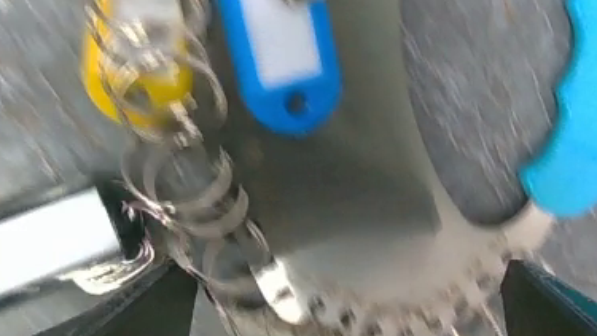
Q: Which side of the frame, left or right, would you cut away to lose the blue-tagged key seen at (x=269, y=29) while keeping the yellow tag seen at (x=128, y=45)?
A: right
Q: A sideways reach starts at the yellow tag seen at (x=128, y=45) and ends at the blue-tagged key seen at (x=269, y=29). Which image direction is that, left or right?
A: right
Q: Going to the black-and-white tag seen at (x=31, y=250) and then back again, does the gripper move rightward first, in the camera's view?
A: no
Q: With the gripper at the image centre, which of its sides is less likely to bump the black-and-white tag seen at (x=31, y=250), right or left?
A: right
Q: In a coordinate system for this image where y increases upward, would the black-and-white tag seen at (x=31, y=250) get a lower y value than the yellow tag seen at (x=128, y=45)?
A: yes
